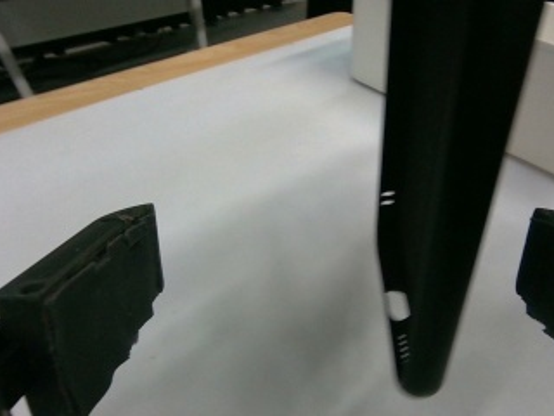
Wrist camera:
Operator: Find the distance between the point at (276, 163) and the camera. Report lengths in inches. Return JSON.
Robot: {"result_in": 11.9}
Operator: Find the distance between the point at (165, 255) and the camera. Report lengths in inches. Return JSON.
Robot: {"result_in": 9.4}
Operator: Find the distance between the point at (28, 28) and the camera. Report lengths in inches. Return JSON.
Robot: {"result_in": 55.5}
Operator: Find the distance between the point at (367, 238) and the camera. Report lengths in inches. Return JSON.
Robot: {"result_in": 9.6}
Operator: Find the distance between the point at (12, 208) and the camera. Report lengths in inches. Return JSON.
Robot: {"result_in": 10.7}
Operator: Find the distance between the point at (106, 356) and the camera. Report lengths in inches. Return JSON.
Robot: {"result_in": 2.8}
